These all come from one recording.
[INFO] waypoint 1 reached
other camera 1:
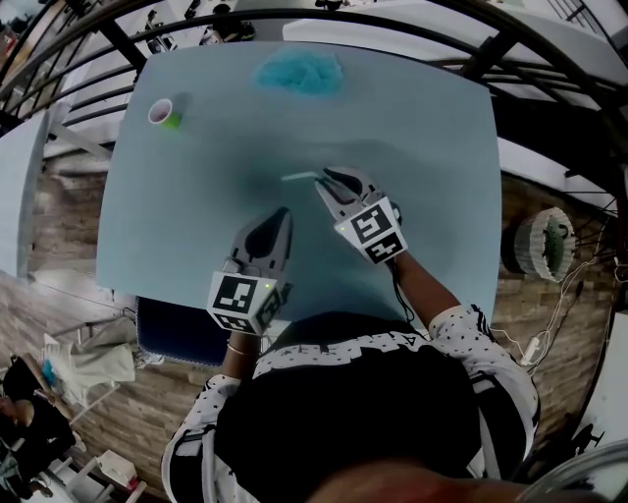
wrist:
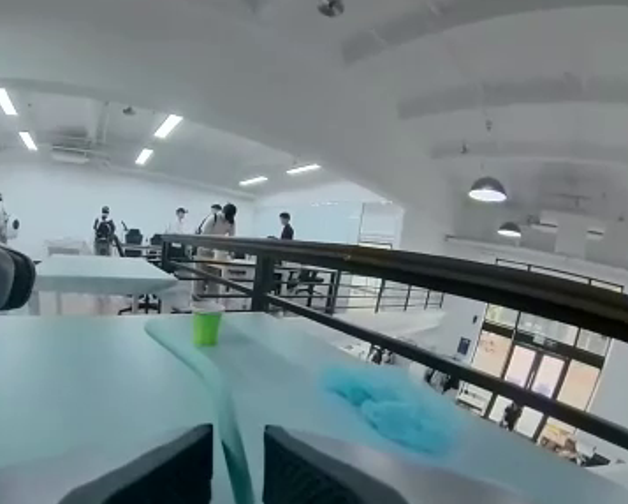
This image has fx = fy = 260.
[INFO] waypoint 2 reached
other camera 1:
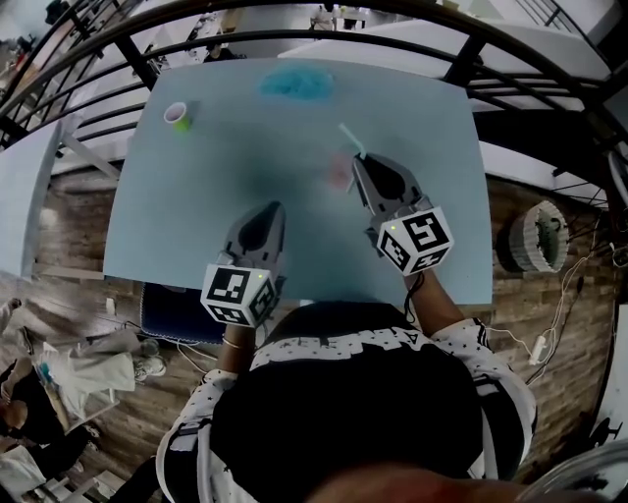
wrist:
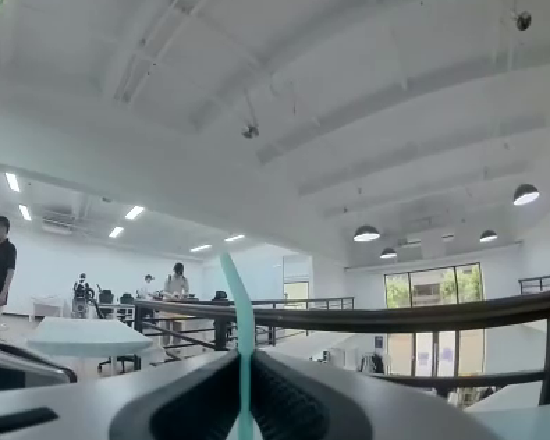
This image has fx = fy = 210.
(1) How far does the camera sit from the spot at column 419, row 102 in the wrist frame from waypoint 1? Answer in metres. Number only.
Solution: 4.39
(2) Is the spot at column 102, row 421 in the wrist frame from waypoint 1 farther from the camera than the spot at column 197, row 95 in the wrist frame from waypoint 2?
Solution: no
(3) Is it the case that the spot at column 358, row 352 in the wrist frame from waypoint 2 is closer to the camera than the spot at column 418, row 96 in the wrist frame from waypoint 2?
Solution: no
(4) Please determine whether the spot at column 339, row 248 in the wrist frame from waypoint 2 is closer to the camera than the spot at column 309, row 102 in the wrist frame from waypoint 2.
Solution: no
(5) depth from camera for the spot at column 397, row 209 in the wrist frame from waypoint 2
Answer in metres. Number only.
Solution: 5.76
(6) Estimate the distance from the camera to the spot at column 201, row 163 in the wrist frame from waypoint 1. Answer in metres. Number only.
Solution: 5.78
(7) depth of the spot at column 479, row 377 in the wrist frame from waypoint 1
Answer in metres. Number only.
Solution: 0.55
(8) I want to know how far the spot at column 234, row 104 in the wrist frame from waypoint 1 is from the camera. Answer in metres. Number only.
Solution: 2.62
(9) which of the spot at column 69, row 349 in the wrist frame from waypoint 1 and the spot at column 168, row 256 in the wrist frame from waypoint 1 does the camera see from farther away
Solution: spot at column 168, row 256 in the wrist frame from waypoint 1
